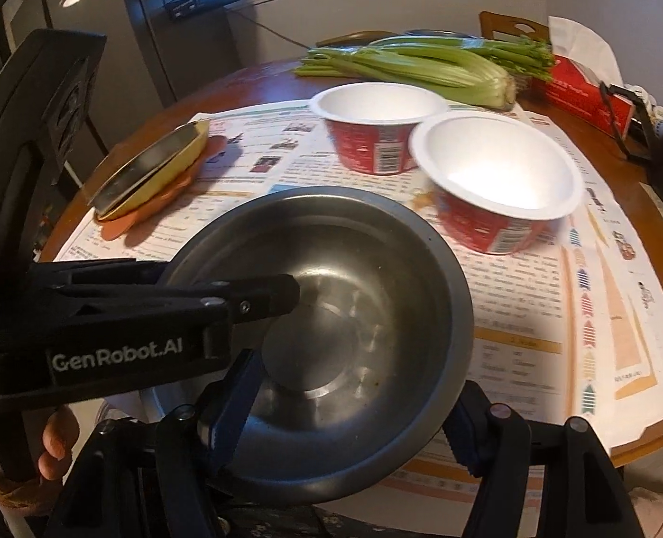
**Give the depth of the printed paper sheets at [512, 297] relative to the camera. Use millimeters.**
141 mm from the camera.

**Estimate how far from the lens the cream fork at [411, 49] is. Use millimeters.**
I can't tell, because I don't see any cream fork.

**camera to the surface at [488, 393] distance pls
Use millimeters.**
115 mm or so.

**Give a pixel on the table, and its distance along the optical axis in millimeters.**
[271, 84], 476 mm

**Give me the direct distance from the surface at [528, 130] to the surface at [172, 427]. Use millimeters.**
That's roughly 245 mm.

**Do you have the red paper cup in sight? Return a boolean.**
True

